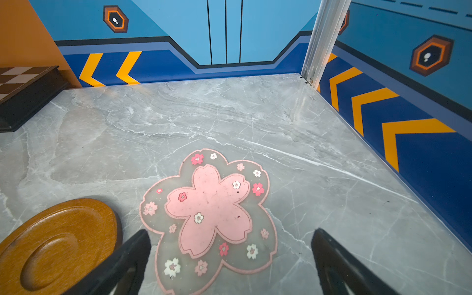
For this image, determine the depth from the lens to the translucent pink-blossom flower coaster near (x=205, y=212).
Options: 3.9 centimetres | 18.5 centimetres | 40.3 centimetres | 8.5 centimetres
18.5 centimetres

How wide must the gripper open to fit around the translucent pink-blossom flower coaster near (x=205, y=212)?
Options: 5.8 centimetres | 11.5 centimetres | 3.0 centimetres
11.5 centimetres

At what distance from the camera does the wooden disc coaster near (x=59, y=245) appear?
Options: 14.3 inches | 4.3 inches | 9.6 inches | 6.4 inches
6.4 inches

